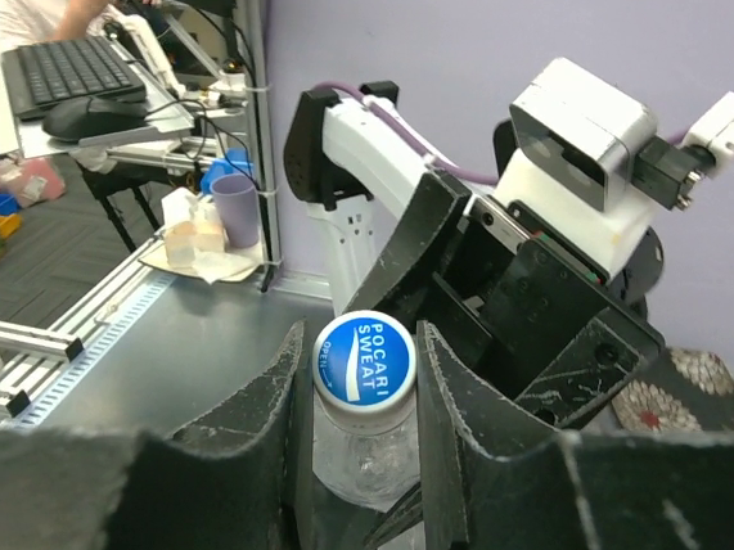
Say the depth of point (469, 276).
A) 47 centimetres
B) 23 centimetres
B

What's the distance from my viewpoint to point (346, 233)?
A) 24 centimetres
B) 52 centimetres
B

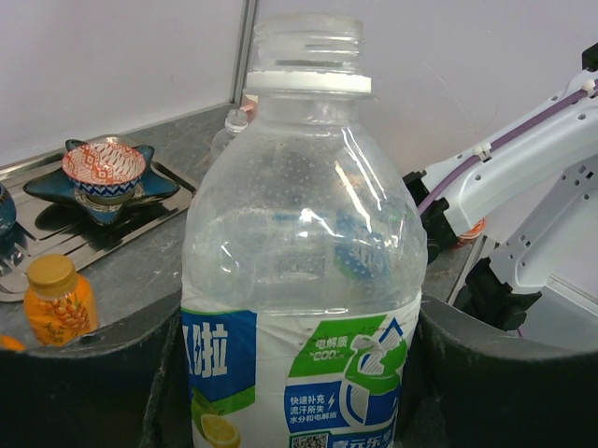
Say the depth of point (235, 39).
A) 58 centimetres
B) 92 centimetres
B

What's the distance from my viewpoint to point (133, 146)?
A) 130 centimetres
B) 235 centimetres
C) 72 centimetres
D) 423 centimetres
C

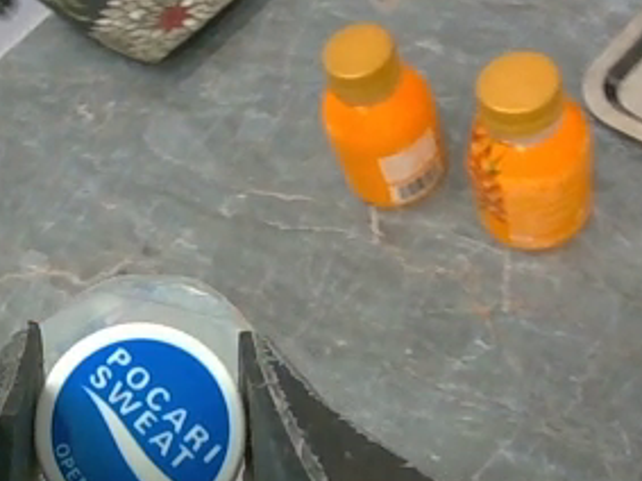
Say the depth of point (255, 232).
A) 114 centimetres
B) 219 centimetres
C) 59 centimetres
C

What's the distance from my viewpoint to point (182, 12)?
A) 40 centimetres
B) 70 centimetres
B

